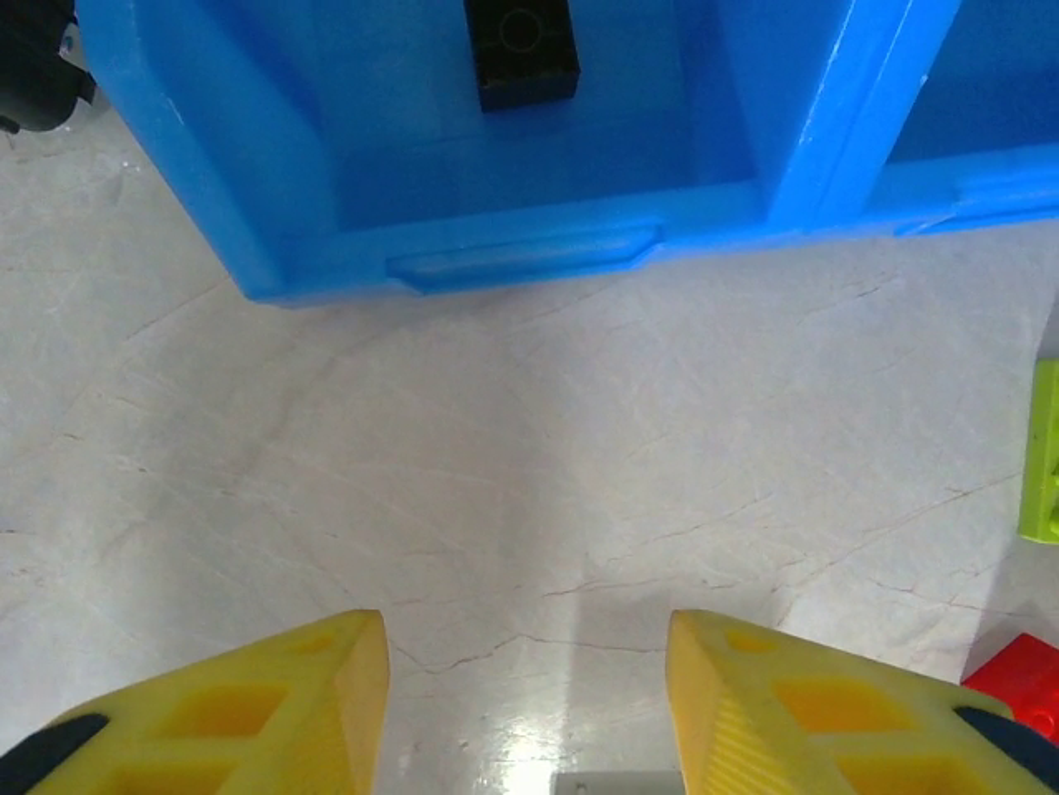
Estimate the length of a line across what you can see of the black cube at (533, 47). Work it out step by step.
Actual size ≈ 3.1 cm
Endpoints: (473, 57), (573, 42)
Size in pixels = √((573 - 473)² + (57 - 42)²) = 101 px
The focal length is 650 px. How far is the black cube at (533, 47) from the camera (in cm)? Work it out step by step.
Depth = focal length × actual size / size in pixels = 650 × 3.1 / 101 = 20.0 cm
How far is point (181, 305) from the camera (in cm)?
22.8
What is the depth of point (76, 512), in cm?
23.0
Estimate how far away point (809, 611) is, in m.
0.23
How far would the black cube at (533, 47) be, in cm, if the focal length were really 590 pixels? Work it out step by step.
Depth = focal length × actual size / size in pixels = 590 × 3.1 / 101 = 18.1 cm
